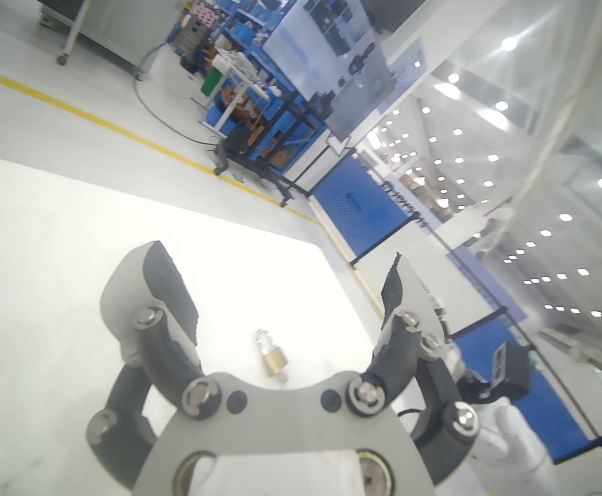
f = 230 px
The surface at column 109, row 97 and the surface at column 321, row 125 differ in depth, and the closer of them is the surface at column 109, row 97.
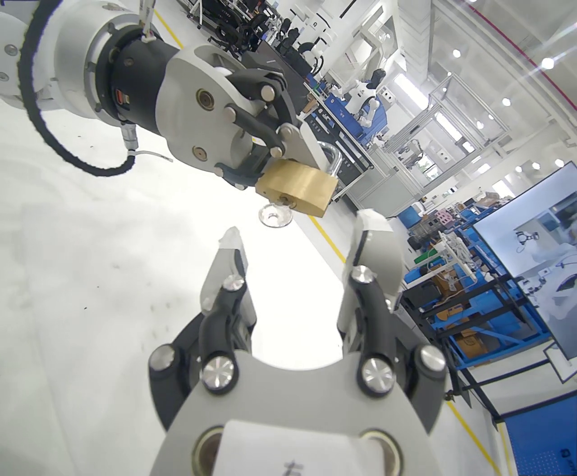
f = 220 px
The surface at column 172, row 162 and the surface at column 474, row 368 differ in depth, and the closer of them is the surface at column 172, row 162.
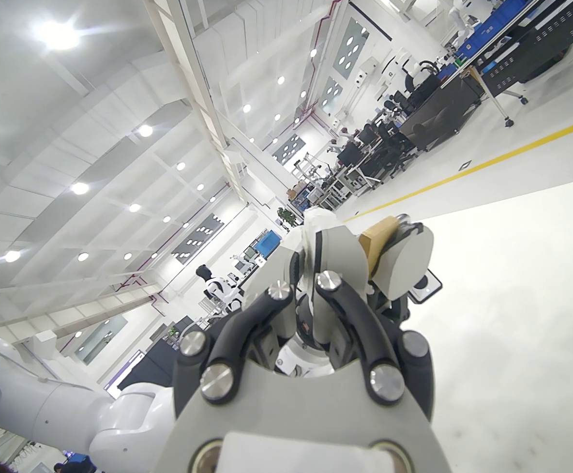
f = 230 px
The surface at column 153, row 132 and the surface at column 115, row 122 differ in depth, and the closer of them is the surface at column 115, row 122.
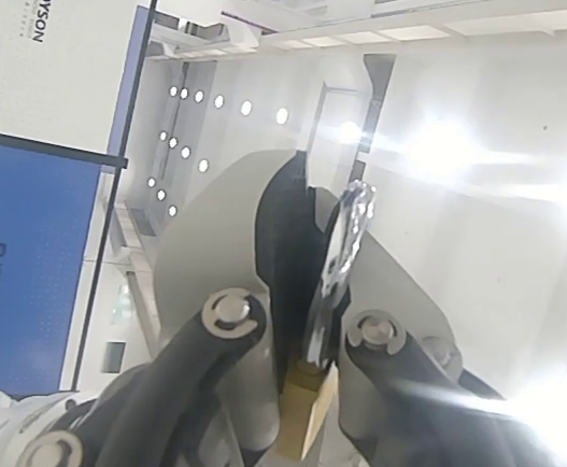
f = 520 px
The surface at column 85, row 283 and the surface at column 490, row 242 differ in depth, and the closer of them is the surface at column 85, row 283.
